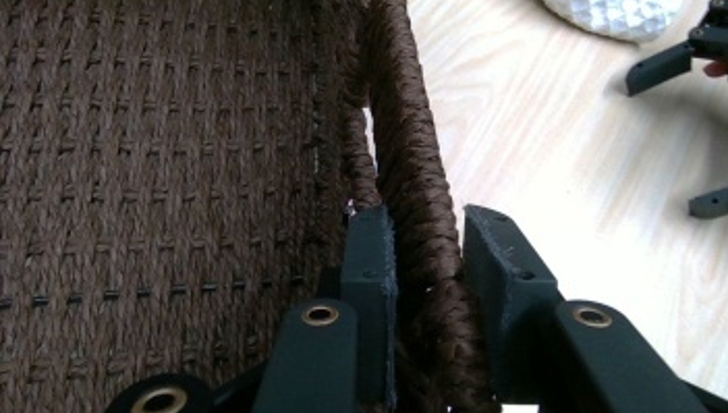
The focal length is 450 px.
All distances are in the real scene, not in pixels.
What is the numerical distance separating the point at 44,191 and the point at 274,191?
9.5cm

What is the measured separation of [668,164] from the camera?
276mm

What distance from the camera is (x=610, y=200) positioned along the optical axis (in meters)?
0.254

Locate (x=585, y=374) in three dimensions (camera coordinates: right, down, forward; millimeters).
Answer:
(29, 22, 58)

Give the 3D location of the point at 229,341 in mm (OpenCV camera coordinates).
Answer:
(-53, 53, 180)

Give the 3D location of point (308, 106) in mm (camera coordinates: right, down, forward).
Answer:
(-28, -51, 235)

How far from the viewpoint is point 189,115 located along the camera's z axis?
8.78 inches

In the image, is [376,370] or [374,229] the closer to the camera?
[376,370]

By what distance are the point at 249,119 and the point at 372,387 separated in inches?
6.95

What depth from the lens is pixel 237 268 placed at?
19.3 centimetres

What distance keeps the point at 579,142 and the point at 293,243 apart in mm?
189

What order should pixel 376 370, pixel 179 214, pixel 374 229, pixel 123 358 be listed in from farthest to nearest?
pixel 179 214 > pixel 123 358 > pixel 374 229 > pixel 376 370

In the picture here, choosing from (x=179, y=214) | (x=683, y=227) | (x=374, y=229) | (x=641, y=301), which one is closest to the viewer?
(x=374, y=229)

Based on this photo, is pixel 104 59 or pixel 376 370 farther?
pixel 104 59

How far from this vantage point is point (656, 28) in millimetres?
309

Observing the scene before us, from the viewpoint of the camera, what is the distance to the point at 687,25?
1.156 feet

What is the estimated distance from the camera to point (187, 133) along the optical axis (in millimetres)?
218

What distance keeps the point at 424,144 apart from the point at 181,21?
199mm

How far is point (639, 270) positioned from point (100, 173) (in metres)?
0.271

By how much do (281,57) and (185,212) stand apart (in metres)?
0.101

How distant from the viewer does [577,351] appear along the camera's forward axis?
61mm

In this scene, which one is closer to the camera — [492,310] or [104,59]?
[492,310]

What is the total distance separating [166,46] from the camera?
0.239 metres
